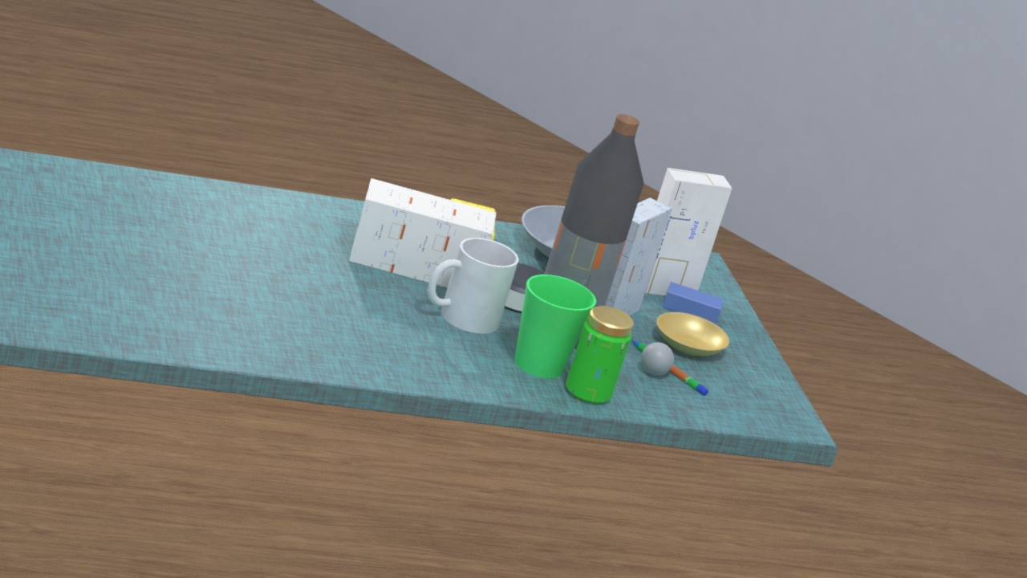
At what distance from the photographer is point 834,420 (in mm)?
5633

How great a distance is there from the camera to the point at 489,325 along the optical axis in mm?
3668

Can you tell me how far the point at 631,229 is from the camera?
3.73m

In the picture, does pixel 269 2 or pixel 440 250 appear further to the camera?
pixel 269 2

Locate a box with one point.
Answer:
(415, 231)

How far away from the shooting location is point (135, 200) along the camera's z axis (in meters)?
3.74

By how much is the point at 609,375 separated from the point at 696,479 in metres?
1.73

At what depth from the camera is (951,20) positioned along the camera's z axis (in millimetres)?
5915

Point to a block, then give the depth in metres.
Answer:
(692,302), 3.876 metres

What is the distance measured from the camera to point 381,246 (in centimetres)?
374.1

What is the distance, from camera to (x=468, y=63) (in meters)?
6.68

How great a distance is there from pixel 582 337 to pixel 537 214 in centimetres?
46.2

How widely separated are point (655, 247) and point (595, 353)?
310 mm

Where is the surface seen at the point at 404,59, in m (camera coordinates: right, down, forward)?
(-0.257, -0.543, 6.742)

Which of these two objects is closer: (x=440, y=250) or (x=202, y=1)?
(x=440, y=250)

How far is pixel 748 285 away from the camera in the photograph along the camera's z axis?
6106 mm

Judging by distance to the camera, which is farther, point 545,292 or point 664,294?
point 664,294

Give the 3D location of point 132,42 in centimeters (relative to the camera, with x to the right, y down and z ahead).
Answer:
(-85.2, -55.2, 638.7)

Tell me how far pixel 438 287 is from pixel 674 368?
12.92 inches
